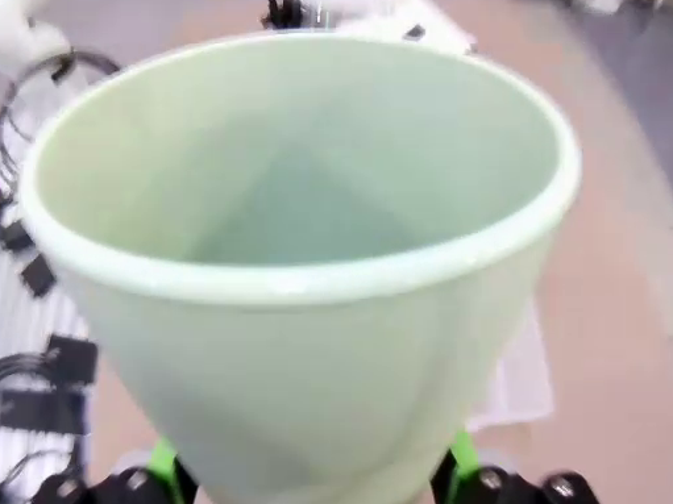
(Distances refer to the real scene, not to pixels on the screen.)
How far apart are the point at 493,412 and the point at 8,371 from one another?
61.3cm

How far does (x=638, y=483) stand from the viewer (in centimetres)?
35.4

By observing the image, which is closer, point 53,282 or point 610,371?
point 610,371

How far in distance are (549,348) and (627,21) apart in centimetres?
272.7

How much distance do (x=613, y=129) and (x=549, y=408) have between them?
1770mm

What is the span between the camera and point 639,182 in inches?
62.88

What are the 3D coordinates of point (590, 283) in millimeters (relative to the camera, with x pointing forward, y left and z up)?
(462, -272, -31)

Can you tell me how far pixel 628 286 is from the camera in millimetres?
459

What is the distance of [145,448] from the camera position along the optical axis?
387 mm

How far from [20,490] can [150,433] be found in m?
0.30

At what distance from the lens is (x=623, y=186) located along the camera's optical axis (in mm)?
1583

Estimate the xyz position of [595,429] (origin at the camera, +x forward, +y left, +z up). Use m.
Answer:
(0.385, -0.247, -0.164)

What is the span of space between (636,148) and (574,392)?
1733mm

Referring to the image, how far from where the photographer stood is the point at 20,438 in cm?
51.4

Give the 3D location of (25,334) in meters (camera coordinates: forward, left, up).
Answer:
(0.593, 0.456, -0.119)

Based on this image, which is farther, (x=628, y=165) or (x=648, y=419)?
(x=628, y=165)

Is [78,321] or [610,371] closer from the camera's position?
[610,371]

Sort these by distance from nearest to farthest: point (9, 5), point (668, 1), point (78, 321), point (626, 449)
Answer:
point (626, 449), point (9, 5), point (78, 321), point (668, 1)

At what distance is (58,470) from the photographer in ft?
1.64

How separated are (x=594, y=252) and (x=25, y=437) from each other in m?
0.75

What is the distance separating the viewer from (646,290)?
0.46 meters

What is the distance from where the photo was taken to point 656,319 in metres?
0.44

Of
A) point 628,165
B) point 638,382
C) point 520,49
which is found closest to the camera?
point 638,382
